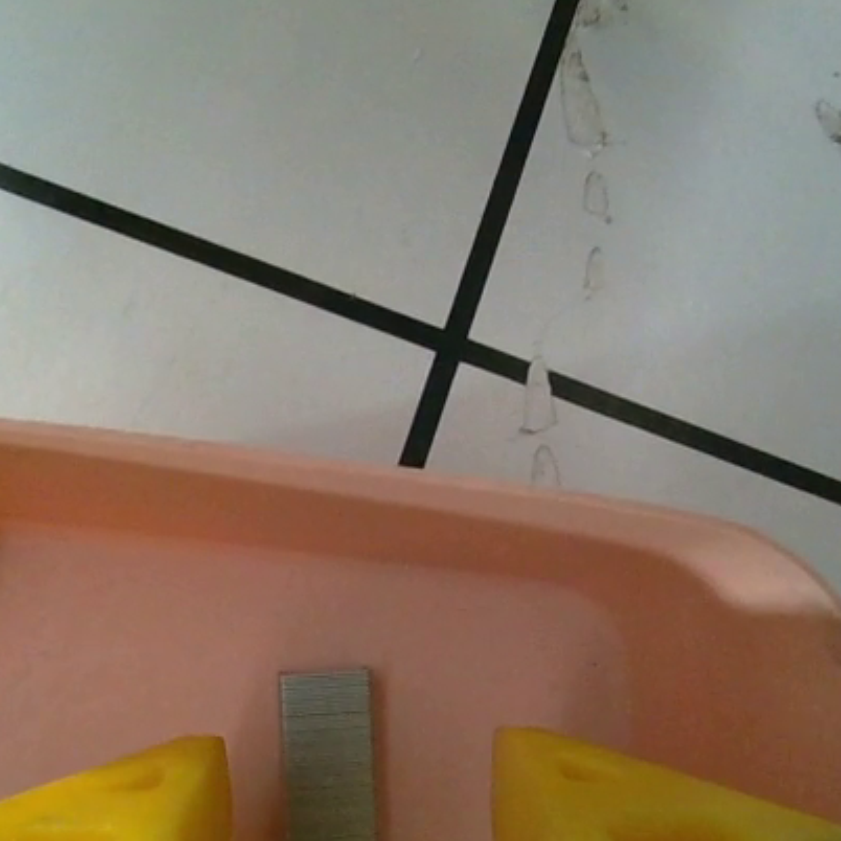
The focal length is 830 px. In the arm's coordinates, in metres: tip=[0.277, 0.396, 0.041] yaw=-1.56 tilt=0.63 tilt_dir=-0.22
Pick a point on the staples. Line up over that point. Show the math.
Staples: at (331, 766)
Going straight down, the gripper lands at: (330, 740)
Error right in the picture ~ 0.000 m
Error up in the picture ~ -0.004 m
Picture right, in the arm's axes = (cos(yaw), sin(yaw)) = (cos(-1.56), sin(-1.56)) = (0.011, -1.000)
Picture up, in the arm's axes = (-sin(yaw), cos(yaw)) = (1.000, 0.011)
Move = error right * picture right + error up * picture up = 0.000 * (0.011, -1.000) + (-0.004) * (1.000, 0.011) = (-0.004, 0.000) m
Target = tip + move = (0.277, 0.396) + (-0.004, 0.000) = (0.273, 0.396) m
Length of the move = sqrt((-0.004)**2 + 0.000**2) = 0.004 m
Lined up before the move (within 0.02 m)? 0.004 < 0.02, so yes
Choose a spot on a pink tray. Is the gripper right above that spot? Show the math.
Pink tray: at (197, 507)
Going straight down, the gripper lands at: (330, 740)
Error right in the picture ~ -0.019 m
Error up in the picture ~ 0.030 m
Picture right, in the arm's axes = (cos(yaw), sin(yaw)) = (cos(-1.56), sin(-1.56)) = (0.011, -1.000)
Picture up, in the arm's axes = (-sin(yaw), cos(yaw)) = (1.000, 0.011)
Move = error right * picture right + error up * picture up = -0.019 * (0.011, -1.000) + 0.030 * (1.000, 0.011) = (0.030, 0.019) m
Target = tip + move = (0.277, 0.396) + (0.030, 0.019) = (0.307, 0.415) m
Length of the move = sqrt(0.030**2 + 0.019**2) = 0.036 m
Lined up (within 0.02 m)? 0.036 >= 0.02, so no
